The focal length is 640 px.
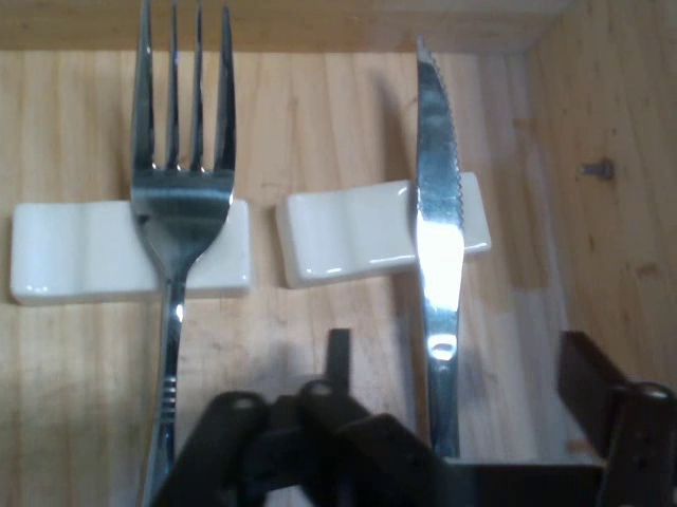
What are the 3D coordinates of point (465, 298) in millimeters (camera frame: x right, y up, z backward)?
(48, -17, -241)

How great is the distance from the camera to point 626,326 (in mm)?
216

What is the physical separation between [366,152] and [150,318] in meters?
0.101

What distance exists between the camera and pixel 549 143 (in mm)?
252

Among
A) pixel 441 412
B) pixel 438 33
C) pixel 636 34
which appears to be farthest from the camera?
pixel 438 33

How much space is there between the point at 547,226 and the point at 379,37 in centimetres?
9.8

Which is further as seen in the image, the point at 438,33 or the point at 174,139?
the point at 438,33

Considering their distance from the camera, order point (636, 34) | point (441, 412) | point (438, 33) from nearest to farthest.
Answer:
point (636, 34) → point (441, 412) → point (438, 33)

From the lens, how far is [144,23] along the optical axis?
20.3 centimetres

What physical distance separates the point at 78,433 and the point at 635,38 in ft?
0.706

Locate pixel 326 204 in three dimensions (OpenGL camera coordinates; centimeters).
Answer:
(-0.5, 1.7, -22.6)

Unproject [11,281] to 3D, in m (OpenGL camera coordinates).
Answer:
(-0.102, -0.009, -0.202)

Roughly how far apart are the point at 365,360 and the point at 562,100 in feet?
0.400

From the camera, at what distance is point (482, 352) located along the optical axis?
0.238m

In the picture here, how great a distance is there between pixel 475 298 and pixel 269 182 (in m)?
0.089

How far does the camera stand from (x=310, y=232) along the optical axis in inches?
8.76

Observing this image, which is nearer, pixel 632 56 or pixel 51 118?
pixel 632 56

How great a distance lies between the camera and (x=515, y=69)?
265 mm

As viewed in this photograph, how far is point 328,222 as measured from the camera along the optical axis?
0.225 m

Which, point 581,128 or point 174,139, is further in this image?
point 581,128

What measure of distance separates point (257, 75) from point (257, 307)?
0.296ft

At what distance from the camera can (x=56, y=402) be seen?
0.681 feet

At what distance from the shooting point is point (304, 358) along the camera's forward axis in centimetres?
22.5
